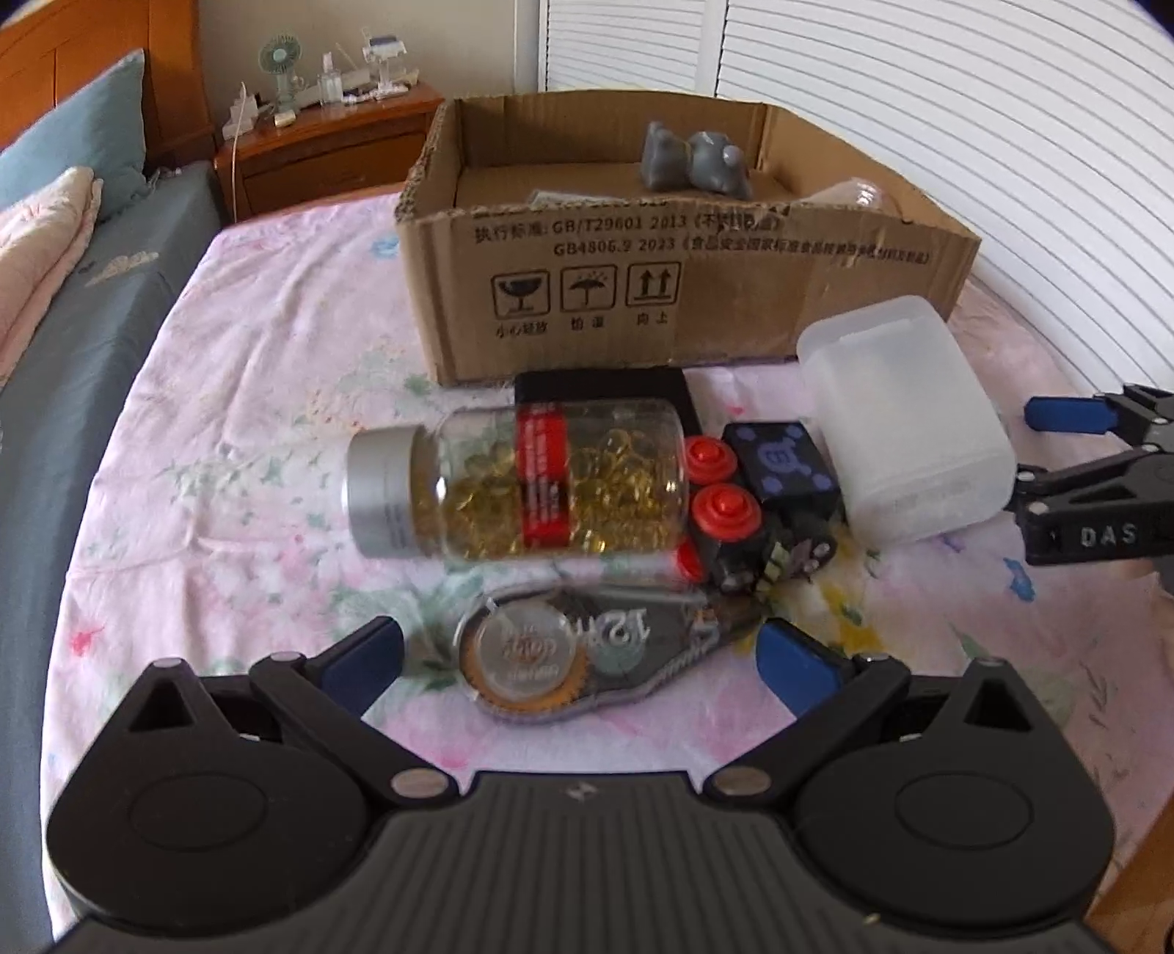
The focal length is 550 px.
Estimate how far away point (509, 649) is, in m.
0.14
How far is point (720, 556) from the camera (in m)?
0.15
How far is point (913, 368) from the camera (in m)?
0.16
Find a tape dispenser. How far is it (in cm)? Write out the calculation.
Position in the image: (587, 649)
Edge pixels: (452, 652), (710, 654)
Size in pixels = sqrt((710 - 452)**2 + (654 - 652)**2) = 258 px
Physical size ~ 7.3 cm
Distance = focal length * physical size / size in pixels = 550 * 7.3 / 258 = 15.6 cm
